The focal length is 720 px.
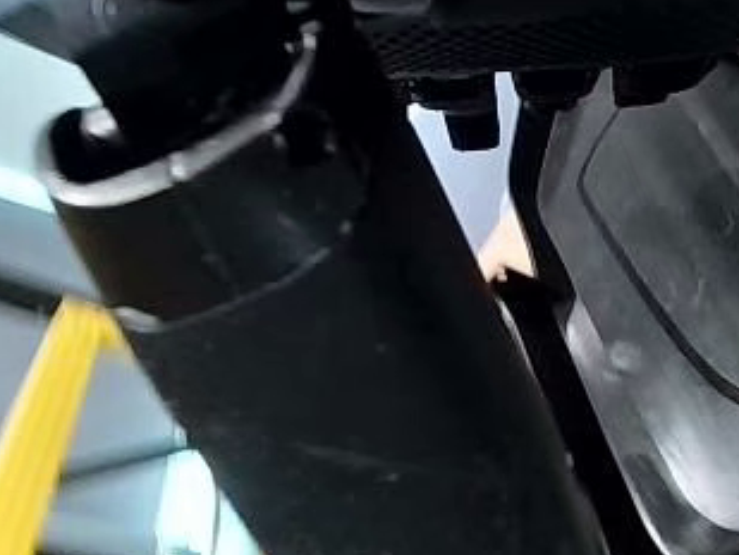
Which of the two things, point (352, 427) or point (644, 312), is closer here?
point (352, 427)

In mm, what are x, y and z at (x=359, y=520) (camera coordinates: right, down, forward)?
(-1, 25, 75)

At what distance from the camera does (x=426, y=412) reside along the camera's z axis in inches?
2.74

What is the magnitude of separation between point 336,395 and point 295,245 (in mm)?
15

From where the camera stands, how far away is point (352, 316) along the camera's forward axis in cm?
6.5

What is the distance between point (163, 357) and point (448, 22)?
39 millimetres

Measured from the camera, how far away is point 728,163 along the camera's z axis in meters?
0.236

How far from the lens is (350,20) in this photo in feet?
0.203

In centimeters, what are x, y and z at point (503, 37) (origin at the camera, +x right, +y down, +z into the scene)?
(1.2, -2.2, 6.4)

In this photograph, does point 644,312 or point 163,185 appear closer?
point 163,185

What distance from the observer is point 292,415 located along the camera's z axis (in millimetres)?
69

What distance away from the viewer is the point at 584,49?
0.212 ft

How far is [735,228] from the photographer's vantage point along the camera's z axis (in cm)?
22.3

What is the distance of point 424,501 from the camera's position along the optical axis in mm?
73

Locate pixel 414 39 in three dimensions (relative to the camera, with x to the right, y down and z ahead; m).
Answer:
(0.004, -0.022, 0.065)

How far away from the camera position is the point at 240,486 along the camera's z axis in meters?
0.074

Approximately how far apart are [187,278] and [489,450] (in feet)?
0.112

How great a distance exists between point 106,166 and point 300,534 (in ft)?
0.133

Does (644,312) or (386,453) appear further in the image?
(644,312)

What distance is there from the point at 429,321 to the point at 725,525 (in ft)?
0.559
